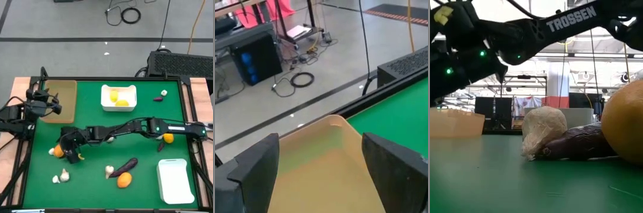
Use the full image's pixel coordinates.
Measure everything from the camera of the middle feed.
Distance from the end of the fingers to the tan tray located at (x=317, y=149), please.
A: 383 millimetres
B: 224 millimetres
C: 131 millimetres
B

